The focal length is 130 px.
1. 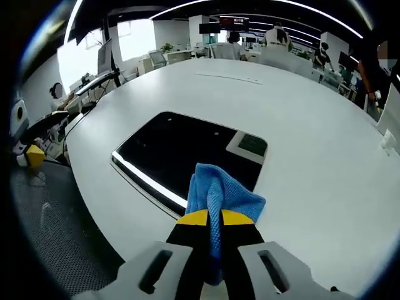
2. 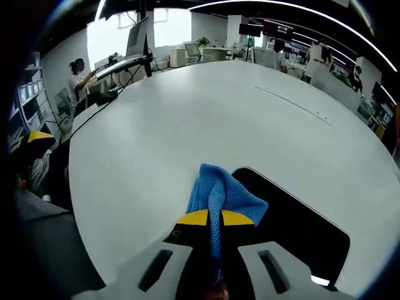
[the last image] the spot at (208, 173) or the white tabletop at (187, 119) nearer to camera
spot at (208, 173)
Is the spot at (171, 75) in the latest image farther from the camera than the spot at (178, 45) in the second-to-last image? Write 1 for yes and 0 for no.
0
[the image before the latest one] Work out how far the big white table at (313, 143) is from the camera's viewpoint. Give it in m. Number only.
0.190
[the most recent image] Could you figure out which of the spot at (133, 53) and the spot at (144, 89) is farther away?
spot at (133, 53)
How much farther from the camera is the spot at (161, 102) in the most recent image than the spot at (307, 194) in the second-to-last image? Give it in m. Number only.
0.178
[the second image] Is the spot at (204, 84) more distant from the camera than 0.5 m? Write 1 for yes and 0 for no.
0
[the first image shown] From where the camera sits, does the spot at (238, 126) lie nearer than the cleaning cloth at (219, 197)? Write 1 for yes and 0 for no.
0
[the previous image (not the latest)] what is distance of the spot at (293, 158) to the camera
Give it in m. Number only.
0.172
